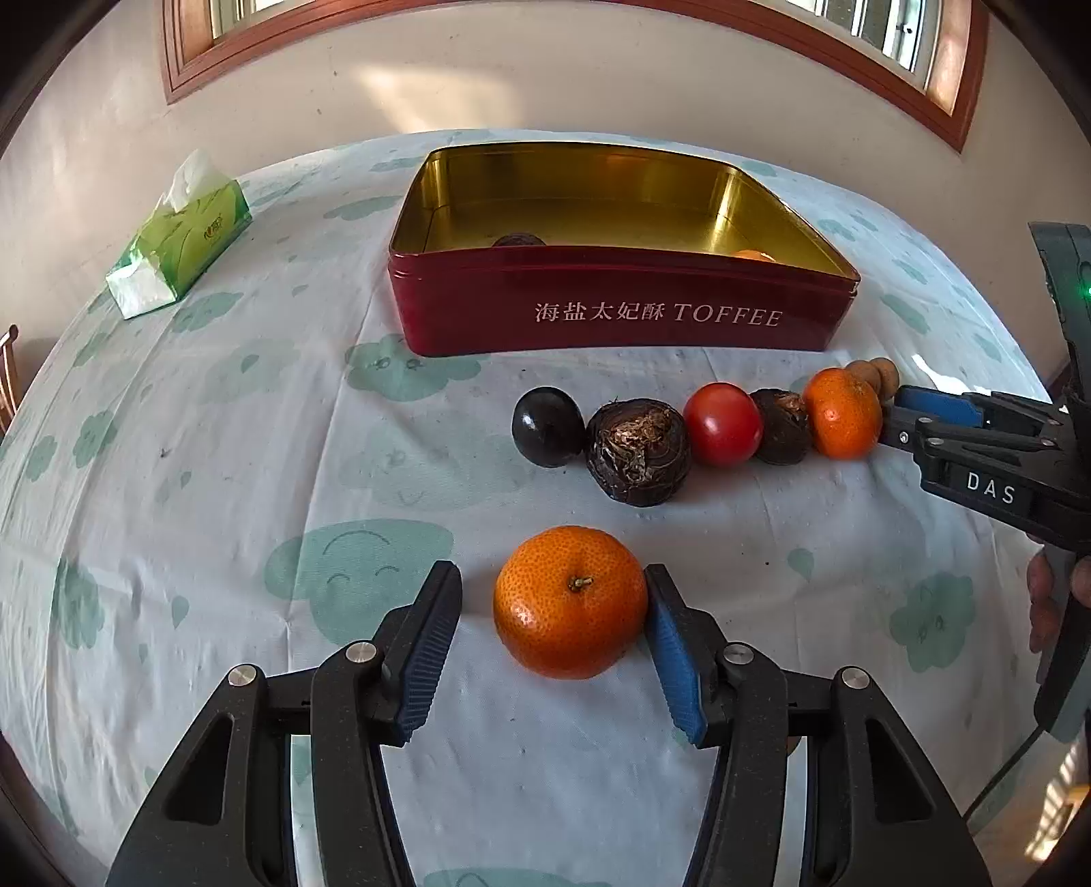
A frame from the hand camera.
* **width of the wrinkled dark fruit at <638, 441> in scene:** 35 millimetres
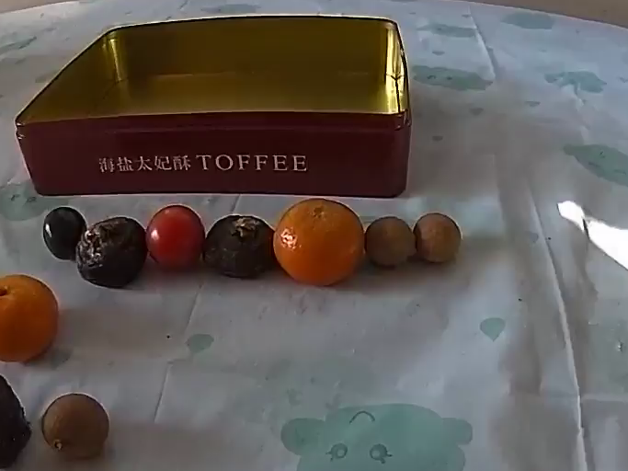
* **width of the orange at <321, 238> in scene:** 40 millimetres
